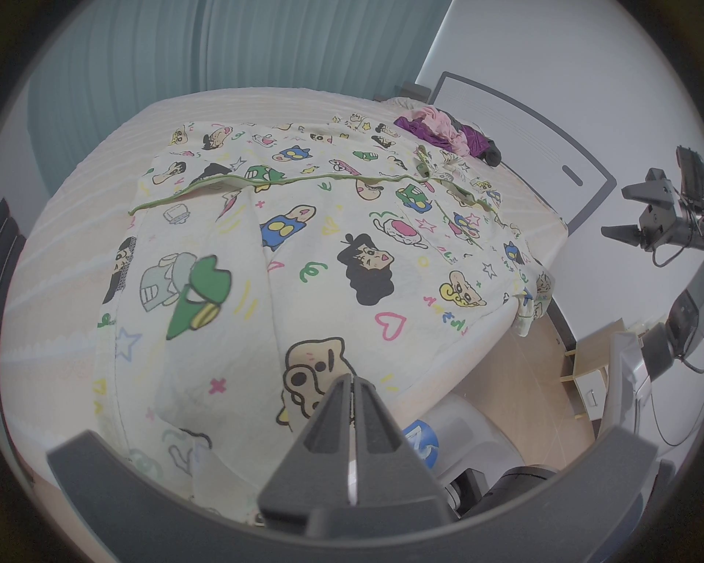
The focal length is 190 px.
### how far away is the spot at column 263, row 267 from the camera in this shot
approx. 12.0 cm

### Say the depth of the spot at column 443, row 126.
approx. 53.2 cm

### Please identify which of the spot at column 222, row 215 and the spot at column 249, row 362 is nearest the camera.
the spot at column 249, row 362

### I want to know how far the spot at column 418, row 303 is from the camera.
approx. 13.9 cm

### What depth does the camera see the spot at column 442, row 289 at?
approx. 15.3 cm

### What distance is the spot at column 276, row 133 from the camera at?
approx. 25.6 cm

